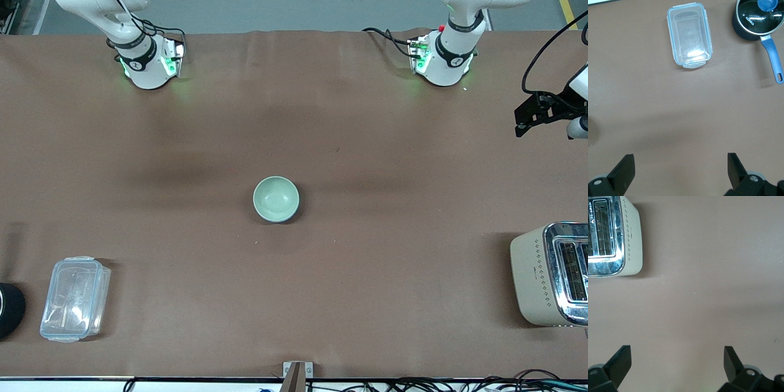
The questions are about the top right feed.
> Looking at this photo, is the surface at x=608, y=151 or the surface at x=690, y=40 farther from where the picture was taken?
the surface at x=608, y=151
> Check whether the distance from the camera to the surface at x=609, y=34 is below 100 cm. Answer yes or no.
yes
> Camera distance of the surface at x=711, y=166?
approx. 65.5 cm
